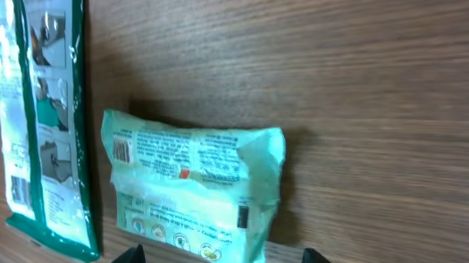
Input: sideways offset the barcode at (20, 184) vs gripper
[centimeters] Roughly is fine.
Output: left by 20
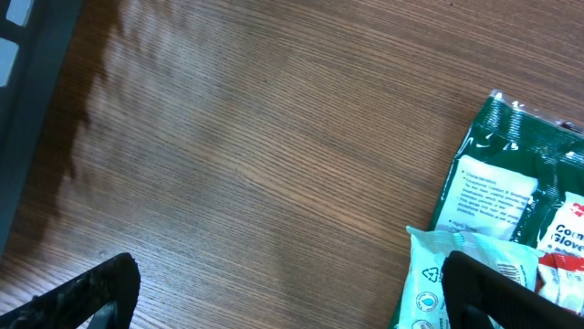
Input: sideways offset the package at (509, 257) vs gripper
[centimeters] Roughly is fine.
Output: right by 14
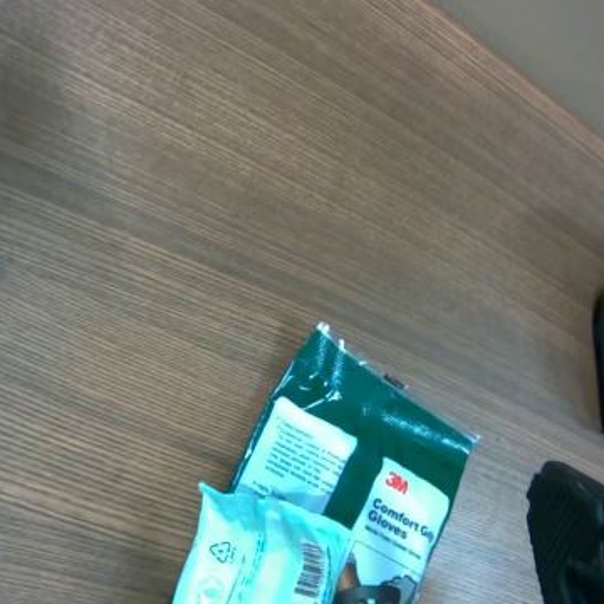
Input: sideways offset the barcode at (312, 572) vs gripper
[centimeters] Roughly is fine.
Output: right by 3
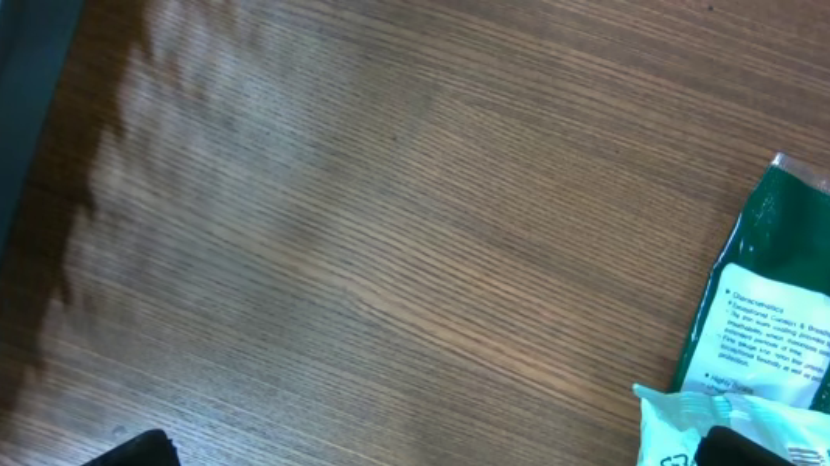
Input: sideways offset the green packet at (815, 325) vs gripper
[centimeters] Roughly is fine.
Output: right by 15
